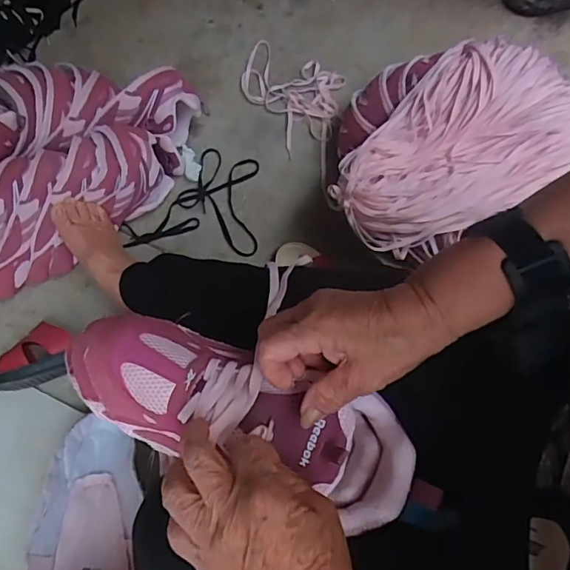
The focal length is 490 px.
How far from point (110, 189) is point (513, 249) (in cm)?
57.2

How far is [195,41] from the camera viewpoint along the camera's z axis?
919 mm

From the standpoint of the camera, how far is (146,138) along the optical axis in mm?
735

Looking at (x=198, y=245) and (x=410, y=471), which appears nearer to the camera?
(x=410, y=471)

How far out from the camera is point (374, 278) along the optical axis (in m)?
0.792

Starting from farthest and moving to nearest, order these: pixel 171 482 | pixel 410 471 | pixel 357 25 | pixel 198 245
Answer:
pixel 357 25, pixel 198 245, pixel 410 471, pixel 171 482

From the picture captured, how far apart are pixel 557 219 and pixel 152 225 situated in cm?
66.7

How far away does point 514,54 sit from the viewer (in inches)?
27.97

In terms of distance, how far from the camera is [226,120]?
34.87 inches

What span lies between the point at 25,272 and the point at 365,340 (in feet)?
2.020

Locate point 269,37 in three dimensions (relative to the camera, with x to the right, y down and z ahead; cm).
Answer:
(-3.0, -48.7, 93.4)

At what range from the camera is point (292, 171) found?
2.905 ft

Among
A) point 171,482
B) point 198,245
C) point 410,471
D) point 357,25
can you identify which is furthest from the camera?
point 357,25

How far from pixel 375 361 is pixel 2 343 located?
25.93 inches

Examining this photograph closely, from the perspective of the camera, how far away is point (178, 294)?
641 millimetres

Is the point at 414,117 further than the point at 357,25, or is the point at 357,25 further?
the point at 357,25

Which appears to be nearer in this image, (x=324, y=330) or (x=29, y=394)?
(x=324, y=330)

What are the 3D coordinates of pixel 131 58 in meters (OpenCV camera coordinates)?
(-0.295, -0.436, 0.890)

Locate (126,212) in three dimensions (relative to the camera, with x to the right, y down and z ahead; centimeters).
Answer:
(-25.7, -11.7, 77.2)

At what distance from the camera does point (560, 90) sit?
702mm

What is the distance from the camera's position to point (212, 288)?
1.978 feet

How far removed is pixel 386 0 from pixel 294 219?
54.2 cm

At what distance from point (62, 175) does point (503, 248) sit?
0.613 metres
